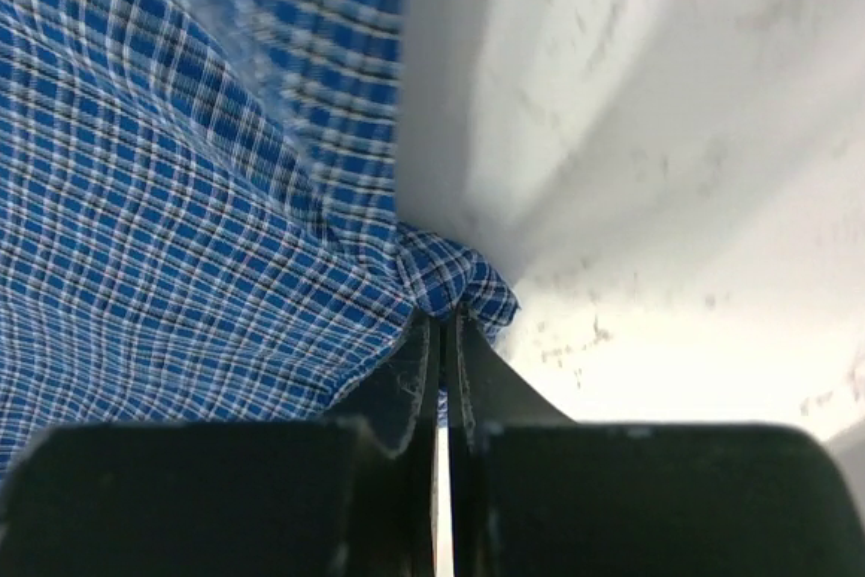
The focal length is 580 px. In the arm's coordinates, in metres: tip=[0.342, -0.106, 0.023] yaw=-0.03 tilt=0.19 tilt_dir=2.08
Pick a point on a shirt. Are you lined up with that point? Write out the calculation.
Shirt: pixel (126, 202)
Going straight down, the gripper lands at: (448, 282)
Gap right in the image ≈ -0.085 m
Gap up in the image ≈ 0.020 m
Image right, in the arm's axes = (cos(yaw), sin(yaw)) = (cos(-0.03), sin(-0.03)) = (1.000, -0.030)
Image up, in the arm's axes = (-sin(yaw), cos(yaw)) = (0.030, 1.000)
Move = gap right · image right + gap up · image up = -0.085 · (1.000, -0.030) + 0.020 · (0.030, 1.000) = (-0.084, 0.023) m
New position = tip + move = (0.342, -0.106) + (-0.084, 0.023) = (0.258, -0.083) m
Length of the move = √((-0.084)² + 0.023²) = 0.087 m
Lined up (within 0.02 m)? 0.087 ≥ 0.02, so no
